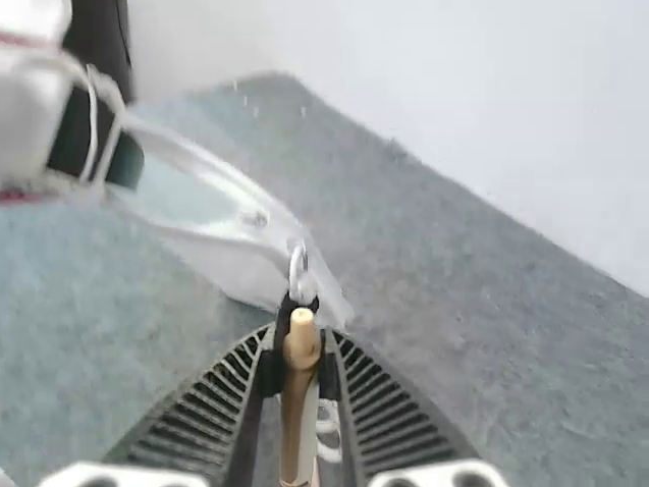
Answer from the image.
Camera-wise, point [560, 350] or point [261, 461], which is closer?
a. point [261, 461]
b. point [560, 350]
a
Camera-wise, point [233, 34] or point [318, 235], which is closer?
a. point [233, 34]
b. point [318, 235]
b
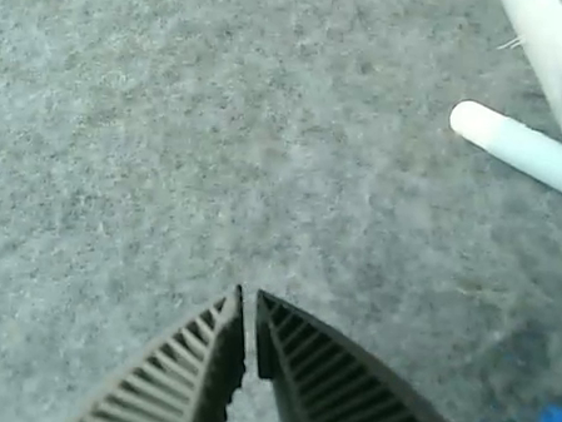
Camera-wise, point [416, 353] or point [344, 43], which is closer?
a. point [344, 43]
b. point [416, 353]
b
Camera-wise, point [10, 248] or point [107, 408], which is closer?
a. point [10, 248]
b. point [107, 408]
b
